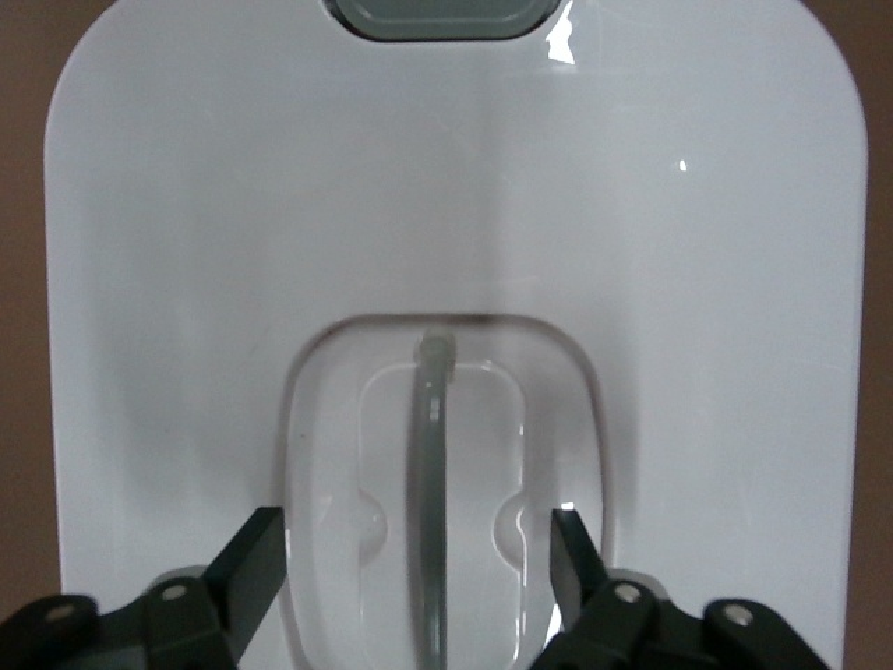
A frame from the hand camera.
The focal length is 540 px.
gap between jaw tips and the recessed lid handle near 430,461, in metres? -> 0.03 m.
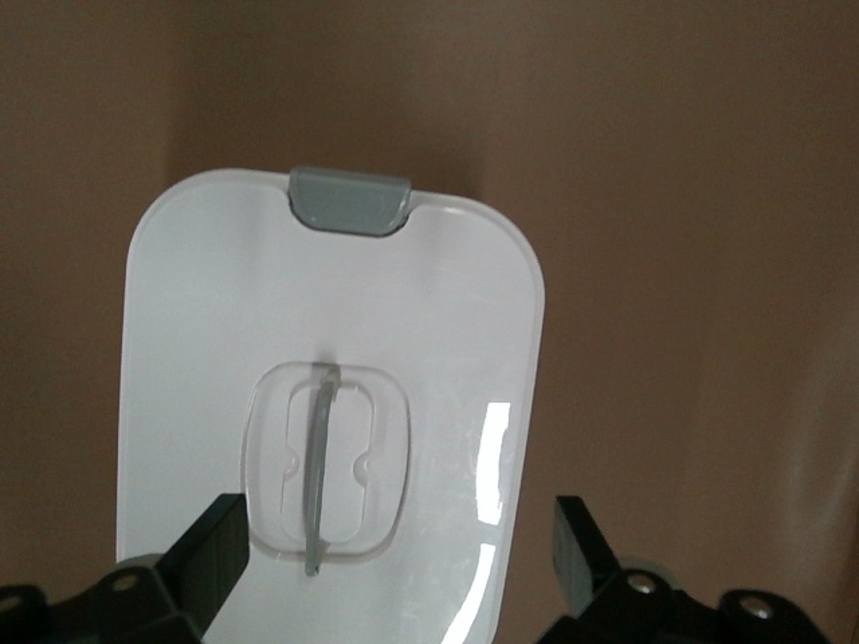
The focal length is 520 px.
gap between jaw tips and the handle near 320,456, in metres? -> 0.15 m.
